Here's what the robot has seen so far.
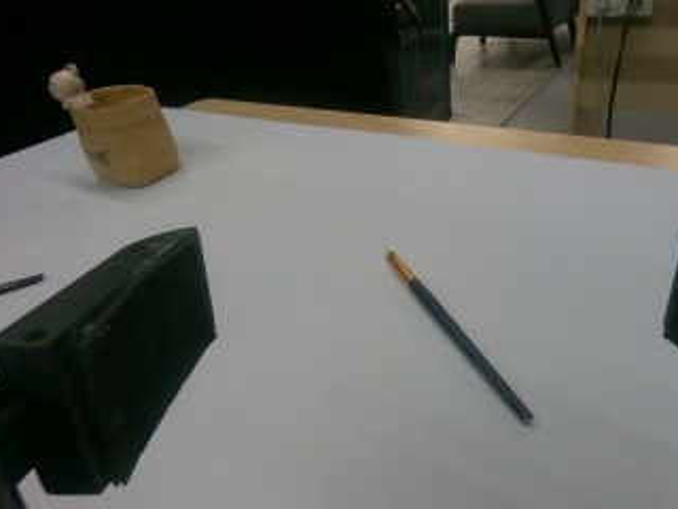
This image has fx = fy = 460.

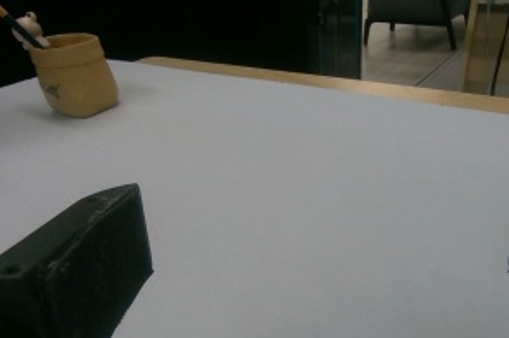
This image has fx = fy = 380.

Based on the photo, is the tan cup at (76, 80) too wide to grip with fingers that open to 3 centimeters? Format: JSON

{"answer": true}

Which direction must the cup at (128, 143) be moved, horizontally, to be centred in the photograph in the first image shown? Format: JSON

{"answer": "right"}

